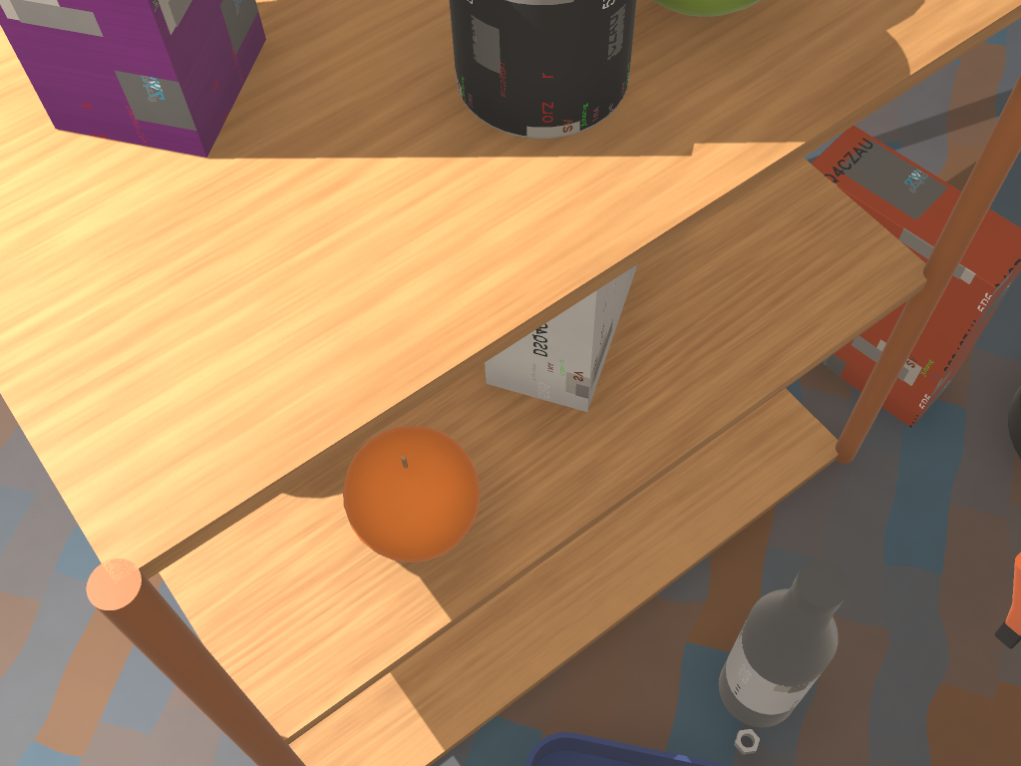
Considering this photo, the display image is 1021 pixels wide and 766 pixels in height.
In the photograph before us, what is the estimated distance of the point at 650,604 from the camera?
2.993 feet

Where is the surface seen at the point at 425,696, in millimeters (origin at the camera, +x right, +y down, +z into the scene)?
(-65, 239, 869)

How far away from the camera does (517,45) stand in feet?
1.40

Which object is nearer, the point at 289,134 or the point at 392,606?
the point at 289,134

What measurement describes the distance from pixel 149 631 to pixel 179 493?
51 mm

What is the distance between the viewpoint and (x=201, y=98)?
1.502 ft

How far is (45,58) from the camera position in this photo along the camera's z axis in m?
0.44

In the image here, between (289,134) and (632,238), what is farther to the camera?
(289,134)

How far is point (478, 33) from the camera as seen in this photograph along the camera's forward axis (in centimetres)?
43.4

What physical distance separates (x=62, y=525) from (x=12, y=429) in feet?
0.36

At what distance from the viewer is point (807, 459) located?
0.96 m

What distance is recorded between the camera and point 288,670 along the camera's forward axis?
24.56 inches

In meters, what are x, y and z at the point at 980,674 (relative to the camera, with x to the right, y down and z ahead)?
(0.362, 0.224, 0.879)

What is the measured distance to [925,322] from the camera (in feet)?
2.57

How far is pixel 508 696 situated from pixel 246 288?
0.52 m

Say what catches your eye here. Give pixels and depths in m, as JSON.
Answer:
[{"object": "nut", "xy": [752, 736], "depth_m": 0.853}]

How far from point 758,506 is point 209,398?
61.9 centimetres

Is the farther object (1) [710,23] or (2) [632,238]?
(1) [710,23]
